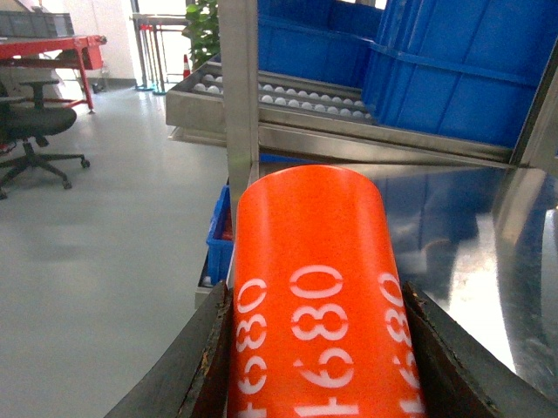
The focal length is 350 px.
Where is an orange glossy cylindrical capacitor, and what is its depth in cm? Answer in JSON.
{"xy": [323, 348], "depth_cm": 7.0}
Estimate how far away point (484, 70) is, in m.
0.73
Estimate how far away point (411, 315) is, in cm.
8.3
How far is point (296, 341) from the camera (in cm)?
7.2
